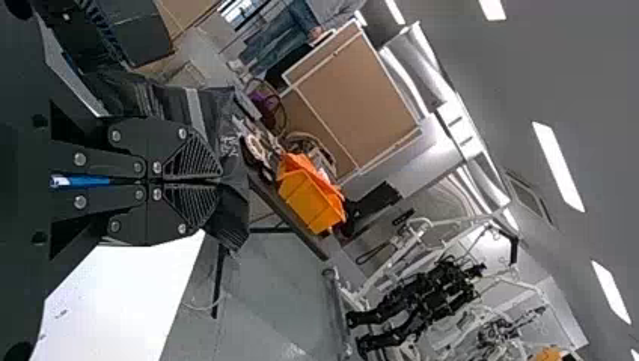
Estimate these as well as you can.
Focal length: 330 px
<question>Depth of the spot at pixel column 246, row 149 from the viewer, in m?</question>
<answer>about 1.31m</answer>
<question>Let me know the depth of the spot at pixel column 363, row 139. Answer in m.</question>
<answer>about 3.72m</answer>
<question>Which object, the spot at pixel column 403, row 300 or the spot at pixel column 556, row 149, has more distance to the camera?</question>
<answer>the spot at pixel column 556, row 149</answer>
